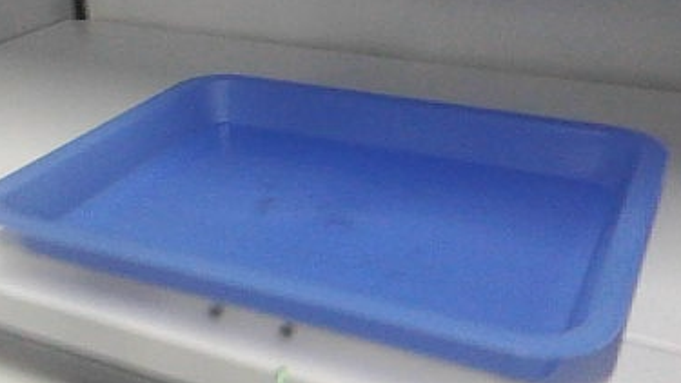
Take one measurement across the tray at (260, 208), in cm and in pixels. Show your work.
Physical size ≈ 32.7 cm
Edge pixels: (12, 174), (639, 262)
Size in the image = sqrt((639 - 12)^2 + (262 - 174)^2) = 633 px
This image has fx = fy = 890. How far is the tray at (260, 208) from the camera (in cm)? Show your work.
Depth = focal length * physical size / size in the image = 890 * 32.7 / 633 = 46.0 cm
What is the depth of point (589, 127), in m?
0.540
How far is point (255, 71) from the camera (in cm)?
76.4
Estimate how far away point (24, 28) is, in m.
0.877
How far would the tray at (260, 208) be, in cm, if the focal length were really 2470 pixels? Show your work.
Depth = focal length * physical size / size in the image = 2470 * 32.7 / 633 = 127.6 cm
